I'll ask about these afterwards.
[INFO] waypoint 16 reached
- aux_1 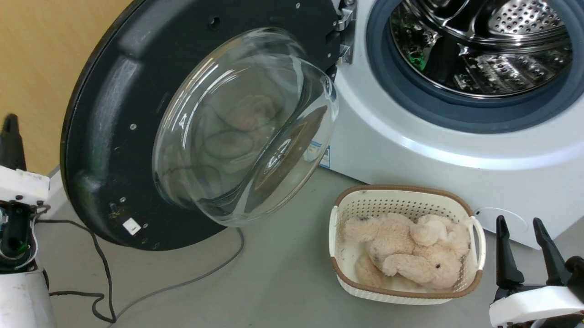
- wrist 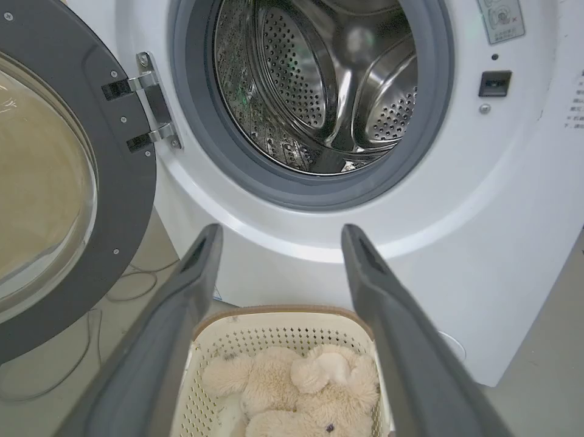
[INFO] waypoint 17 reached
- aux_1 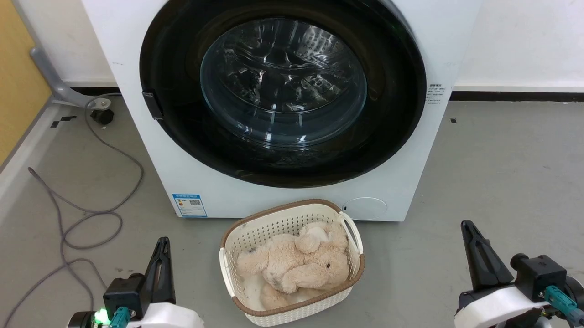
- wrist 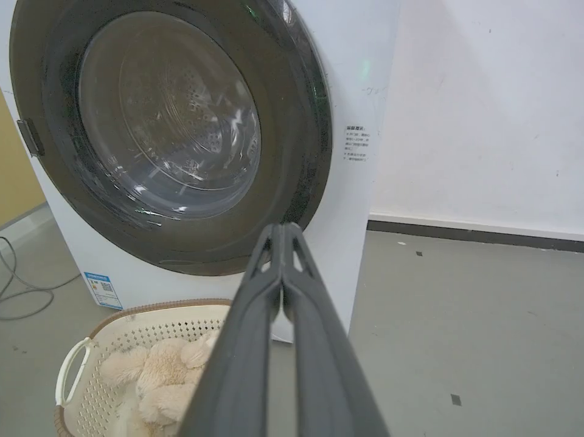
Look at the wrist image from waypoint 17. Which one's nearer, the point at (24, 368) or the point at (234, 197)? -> point at (234, 197)
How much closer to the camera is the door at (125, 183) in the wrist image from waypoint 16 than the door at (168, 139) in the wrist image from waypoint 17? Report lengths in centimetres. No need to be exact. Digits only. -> 9
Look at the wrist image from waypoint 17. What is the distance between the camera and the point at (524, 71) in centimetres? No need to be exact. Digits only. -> 75
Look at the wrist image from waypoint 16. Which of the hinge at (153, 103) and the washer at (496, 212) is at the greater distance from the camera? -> hinge
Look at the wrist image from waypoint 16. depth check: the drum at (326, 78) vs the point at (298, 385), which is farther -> drum at (326, 78)
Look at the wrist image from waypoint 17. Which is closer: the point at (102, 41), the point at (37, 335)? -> point at (102, 41)
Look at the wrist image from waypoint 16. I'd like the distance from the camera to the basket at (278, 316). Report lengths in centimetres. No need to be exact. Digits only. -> 51
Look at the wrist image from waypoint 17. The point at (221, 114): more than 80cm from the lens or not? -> Nope
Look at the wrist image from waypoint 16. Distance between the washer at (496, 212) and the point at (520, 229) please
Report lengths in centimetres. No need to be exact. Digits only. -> 3
